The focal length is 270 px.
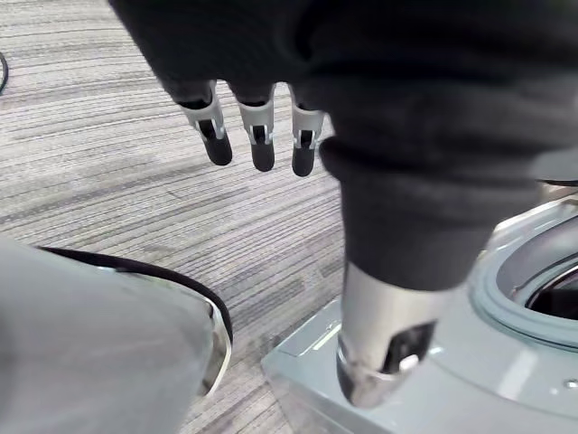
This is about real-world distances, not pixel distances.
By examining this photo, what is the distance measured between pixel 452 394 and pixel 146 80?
0.668 m

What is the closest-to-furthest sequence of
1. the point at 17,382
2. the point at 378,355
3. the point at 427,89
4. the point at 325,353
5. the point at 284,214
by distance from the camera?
the point at 427,89 < the point at 378,355 < the point at 17,382 < the point at 325,353 < the point at 284,214

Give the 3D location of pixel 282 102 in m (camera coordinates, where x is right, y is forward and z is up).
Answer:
(-0.035, 0.657, 0.295)

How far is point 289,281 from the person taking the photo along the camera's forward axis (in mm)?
542

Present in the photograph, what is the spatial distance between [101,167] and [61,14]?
0.322 meters

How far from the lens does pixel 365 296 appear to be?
7.4 centimetres

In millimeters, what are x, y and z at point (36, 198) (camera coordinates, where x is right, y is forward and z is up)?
(-398, 416, 41)

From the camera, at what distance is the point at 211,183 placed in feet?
1.747

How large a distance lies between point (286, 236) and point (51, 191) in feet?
1.301

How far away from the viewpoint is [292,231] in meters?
0.573

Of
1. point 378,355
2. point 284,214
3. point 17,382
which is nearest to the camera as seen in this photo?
point 378,355

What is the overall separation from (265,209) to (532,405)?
1.552ft

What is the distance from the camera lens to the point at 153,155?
0.503m

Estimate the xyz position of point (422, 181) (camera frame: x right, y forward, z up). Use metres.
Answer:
(0.023, 0.050, 0.008)

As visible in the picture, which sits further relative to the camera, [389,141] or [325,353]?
[325,353]

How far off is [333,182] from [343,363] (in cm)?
58.4

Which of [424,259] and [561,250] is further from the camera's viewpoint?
[561,250]

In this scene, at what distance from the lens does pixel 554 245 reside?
38.6cm

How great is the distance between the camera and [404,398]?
0.219m

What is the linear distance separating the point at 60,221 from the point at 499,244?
681 millimetres

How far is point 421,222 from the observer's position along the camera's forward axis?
0.054m

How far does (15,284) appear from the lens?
5.30 inches

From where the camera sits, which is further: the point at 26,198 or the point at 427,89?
the point at 26,198
